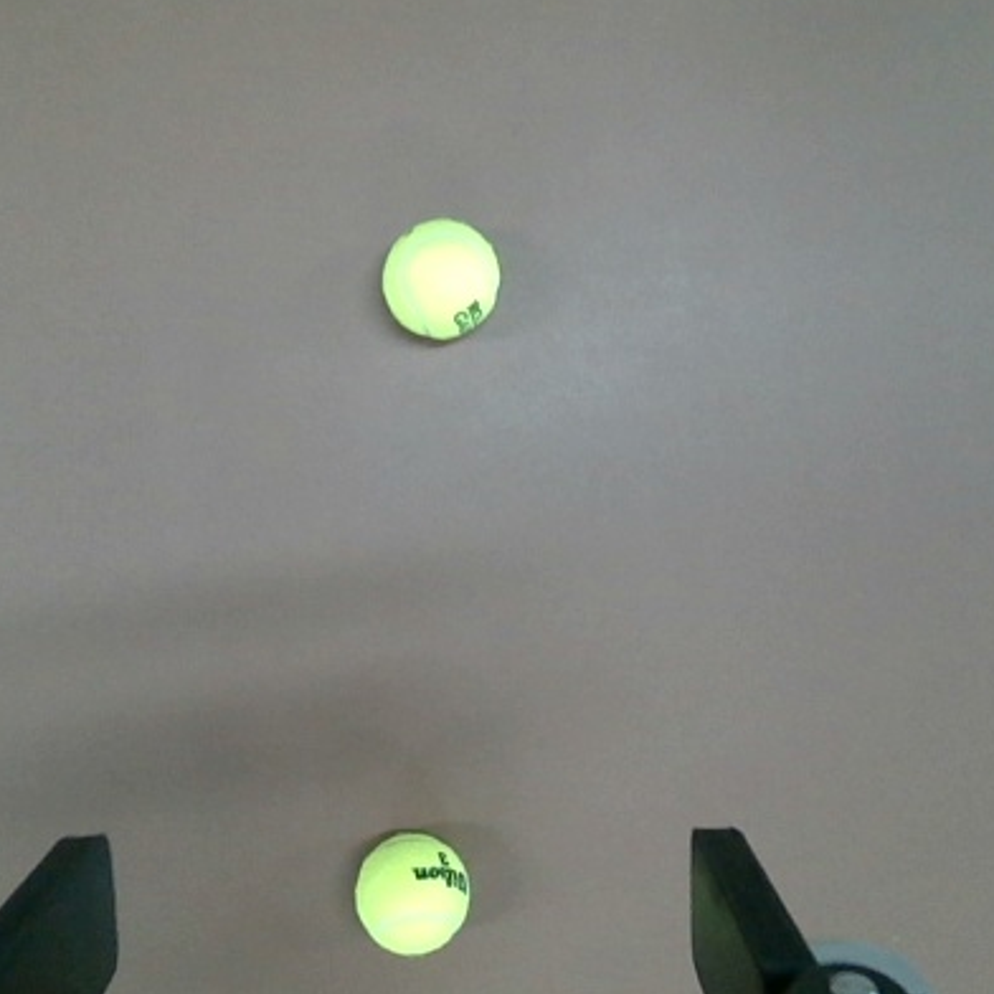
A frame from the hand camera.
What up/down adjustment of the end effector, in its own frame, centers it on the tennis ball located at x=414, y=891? down: 21.1 cm
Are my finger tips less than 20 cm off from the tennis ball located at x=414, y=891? no
